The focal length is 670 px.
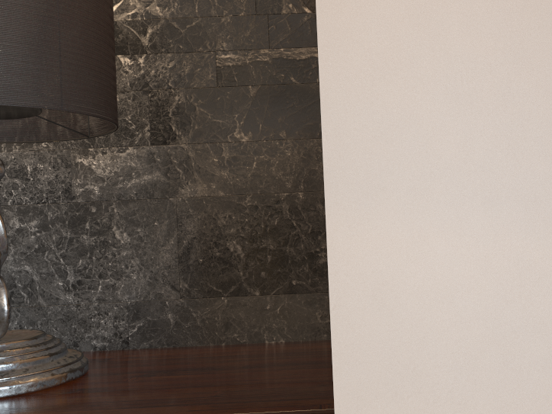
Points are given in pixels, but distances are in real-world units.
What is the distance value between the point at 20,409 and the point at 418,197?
883 mm

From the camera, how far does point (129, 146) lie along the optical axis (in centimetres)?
190

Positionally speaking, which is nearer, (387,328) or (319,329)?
(387,328)

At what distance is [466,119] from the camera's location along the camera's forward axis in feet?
2.90

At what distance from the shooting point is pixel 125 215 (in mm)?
1901

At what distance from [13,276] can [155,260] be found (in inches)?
15.4

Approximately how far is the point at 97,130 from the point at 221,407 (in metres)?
0.90

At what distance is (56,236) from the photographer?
1918mm

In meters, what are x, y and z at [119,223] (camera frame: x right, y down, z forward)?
(-0.43, 0.04, 1.90)

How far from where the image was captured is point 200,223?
6.17ft

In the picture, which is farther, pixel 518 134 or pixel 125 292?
pixel 125 292

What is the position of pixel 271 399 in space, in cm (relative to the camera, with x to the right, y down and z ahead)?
(-1, 36, 124)

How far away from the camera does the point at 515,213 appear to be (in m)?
0.88

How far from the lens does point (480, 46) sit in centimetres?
89

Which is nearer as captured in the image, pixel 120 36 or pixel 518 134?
pixel 518 134

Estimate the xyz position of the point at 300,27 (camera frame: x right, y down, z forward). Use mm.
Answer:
(70, -499, 1868)

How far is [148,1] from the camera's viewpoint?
1.91 meters

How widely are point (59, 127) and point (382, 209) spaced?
1.26 metres

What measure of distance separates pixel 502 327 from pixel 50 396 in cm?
94

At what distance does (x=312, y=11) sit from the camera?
6.12 ft

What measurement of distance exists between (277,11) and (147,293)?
858 millimetres
